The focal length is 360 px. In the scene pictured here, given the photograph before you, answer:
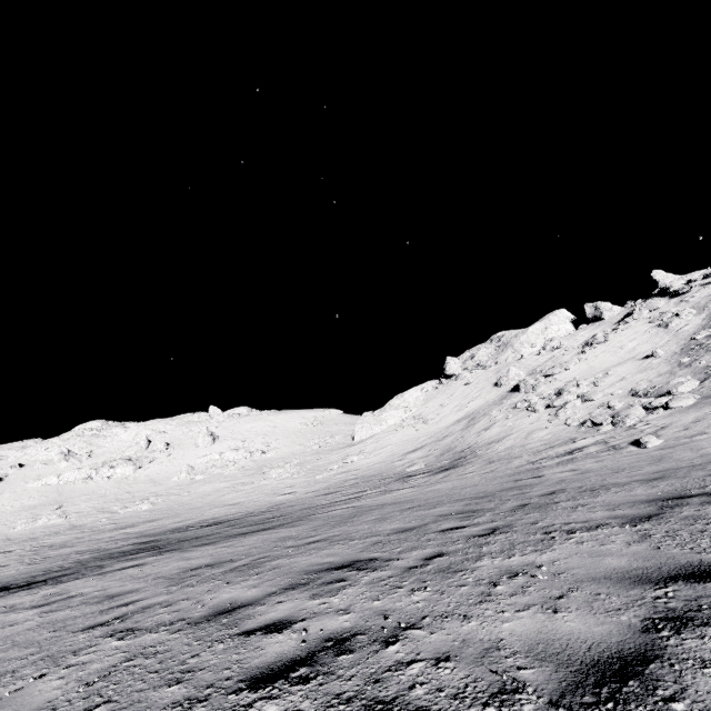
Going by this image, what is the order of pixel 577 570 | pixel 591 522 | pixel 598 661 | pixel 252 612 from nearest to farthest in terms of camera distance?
pixel 598 661 < pixel 577 570 < pixel 252 612 < pixel 591 522

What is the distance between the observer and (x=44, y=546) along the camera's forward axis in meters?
24.9

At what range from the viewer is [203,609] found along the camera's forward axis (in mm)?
4668

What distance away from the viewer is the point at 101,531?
27.2 metres

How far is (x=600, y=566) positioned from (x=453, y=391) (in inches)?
1772

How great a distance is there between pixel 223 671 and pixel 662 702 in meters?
2.95

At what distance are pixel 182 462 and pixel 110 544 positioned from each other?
2907 cm

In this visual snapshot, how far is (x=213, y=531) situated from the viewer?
653 inches

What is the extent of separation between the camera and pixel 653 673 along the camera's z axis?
6.33 feet

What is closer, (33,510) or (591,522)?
(591,522)

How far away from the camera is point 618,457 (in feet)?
44.7

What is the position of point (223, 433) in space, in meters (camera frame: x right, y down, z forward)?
(-21.13, 12.57, 57.06)

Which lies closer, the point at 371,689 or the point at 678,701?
the point at 678,701

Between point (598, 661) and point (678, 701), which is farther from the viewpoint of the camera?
point (598, 661)

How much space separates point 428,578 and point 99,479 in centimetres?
5240

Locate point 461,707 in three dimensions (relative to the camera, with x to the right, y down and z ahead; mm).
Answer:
(581, 1925, 1946)

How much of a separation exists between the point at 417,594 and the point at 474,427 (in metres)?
29.5

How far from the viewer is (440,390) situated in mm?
51625

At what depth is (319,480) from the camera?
106 feet

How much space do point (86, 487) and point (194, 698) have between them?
5134cm

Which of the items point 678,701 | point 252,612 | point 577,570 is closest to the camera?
point 678,701

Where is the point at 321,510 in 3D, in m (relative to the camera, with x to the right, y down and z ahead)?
(-1.60, 7.30, 16.75)

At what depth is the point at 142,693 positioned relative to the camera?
2811 mm
